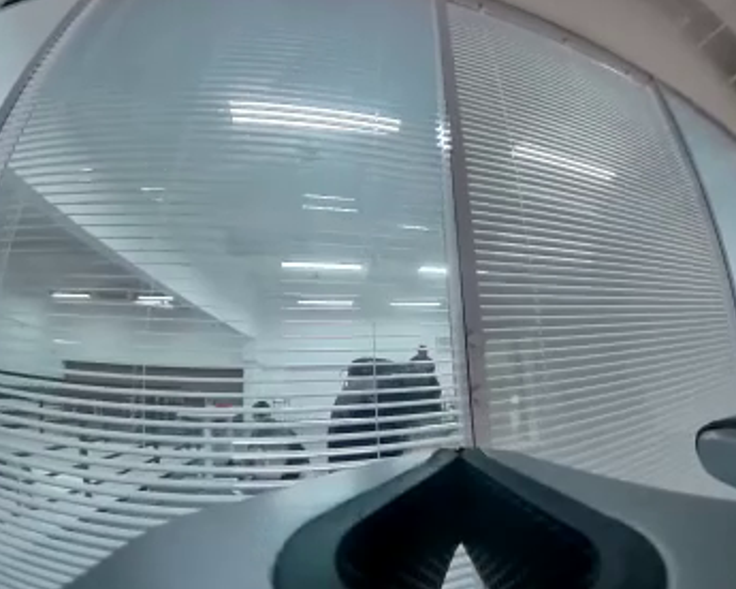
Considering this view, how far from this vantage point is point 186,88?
59.7cm

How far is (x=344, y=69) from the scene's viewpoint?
0.660 meters

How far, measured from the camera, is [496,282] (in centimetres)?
56.2

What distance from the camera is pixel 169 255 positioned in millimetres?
514

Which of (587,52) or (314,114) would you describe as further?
(587,52)

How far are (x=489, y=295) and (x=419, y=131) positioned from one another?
381 mm

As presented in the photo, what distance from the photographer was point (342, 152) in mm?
603

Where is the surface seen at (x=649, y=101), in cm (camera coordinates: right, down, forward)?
(109.1, -83.1, 87.2)

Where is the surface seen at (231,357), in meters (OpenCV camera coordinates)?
(-0.208, 0.093, 0.489)

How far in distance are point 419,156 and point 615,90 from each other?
0.937m

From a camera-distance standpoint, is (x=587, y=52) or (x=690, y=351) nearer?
(x=690, y=351)

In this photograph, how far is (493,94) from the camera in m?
0.706

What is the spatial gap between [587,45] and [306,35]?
1.087 m

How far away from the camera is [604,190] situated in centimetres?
67.6

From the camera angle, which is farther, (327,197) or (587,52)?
(587,52)

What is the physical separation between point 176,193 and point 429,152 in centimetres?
48.1

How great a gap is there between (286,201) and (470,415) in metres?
0.480

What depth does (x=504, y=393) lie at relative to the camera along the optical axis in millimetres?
509

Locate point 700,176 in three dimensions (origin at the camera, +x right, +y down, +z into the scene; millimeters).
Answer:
(1244, -490, 777)

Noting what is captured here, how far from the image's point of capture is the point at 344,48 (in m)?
0.679

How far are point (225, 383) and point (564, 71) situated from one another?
49.14 inches
